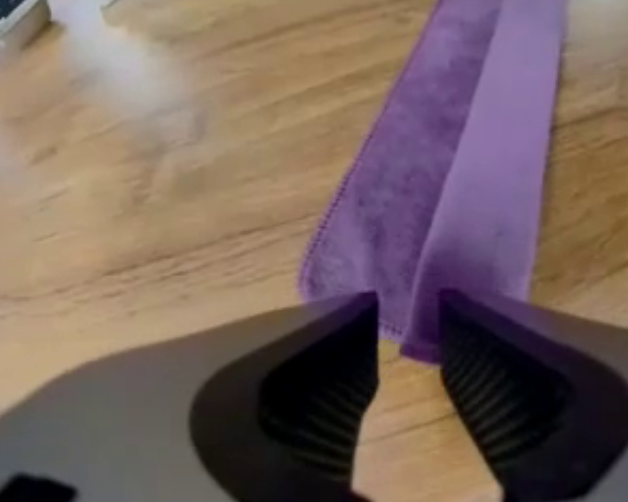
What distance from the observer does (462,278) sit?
0.394 feet

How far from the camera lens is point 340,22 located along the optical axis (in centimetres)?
20.4

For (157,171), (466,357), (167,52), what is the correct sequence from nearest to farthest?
(466,357) < (157,171) < (167,52)

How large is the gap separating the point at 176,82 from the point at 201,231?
0.138m

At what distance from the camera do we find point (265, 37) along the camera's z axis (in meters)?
0.223

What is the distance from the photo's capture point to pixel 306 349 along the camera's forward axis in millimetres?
81

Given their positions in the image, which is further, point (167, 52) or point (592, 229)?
point (167, 52)

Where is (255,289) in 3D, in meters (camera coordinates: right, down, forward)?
(-0.029, 0.019, 0.168)

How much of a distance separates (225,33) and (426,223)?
238 millimetres

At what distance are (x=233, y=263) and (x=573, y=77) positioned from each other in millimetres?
230

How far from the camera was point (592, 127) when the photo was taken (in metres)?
0.126

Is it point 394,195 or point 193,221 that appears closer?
point 394,195

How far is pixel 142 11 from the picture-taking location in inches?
12.06

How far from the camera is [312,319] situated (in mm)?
93

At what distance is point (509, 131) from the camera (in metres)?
0.135

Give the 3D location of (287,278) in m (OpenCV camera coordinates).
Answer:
(-0.013, 0.013, 0.164)

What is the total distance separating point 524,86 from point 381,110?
8.7 cm

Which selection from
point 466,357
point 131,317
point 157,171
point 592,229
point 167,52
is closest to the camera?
point 466,357

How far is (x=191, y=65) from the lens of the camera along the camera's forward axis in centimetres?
23.9

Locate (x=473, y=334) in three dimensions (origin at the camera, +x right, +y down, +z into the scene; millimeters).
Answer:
(39, 24, 79)

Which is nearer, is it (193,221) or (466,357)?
(466,357)

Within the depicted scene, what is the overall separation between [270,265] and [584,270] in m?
0.150

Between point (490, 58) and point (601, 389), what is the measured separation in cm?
18.5
